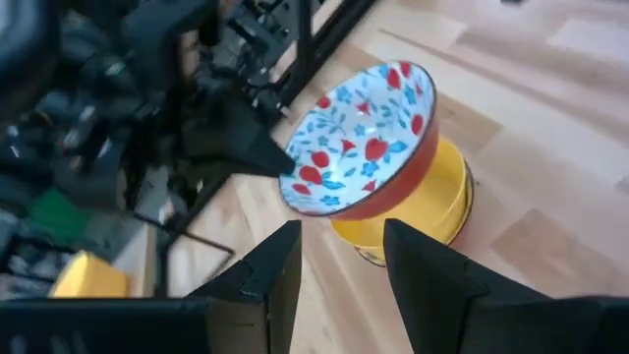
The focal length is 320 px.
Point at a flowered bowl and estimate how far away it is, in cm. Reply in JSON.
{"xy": [361, 147], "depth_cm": 24.4}
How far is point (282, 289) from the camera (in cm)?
7.2
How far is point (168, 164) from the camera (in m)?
0.232
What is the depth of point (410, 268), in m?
0.083
